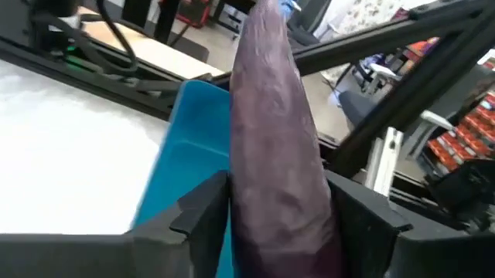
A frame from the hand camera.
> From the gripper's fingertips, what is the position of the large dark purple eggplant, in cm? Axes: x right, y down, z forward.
0.1, 1.1, -3.2
